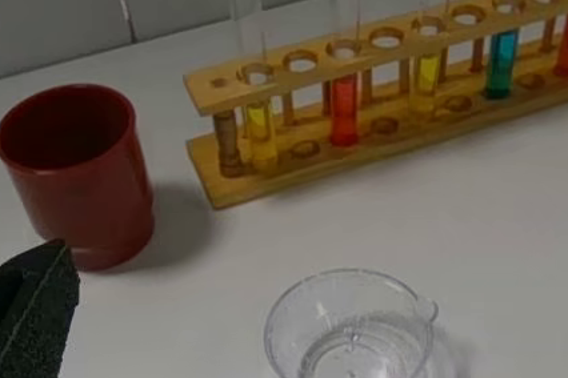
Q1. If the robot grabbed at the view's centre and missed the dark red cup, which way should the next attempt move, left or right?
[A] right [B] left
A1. [B]

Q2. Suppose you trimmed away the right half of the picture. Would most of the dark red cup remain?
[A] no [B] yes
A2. [B]

